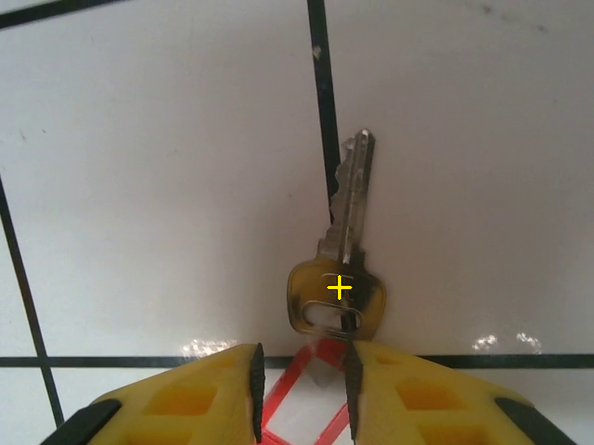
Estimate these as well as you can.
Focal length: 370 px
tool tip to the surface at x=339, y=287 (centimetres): 2
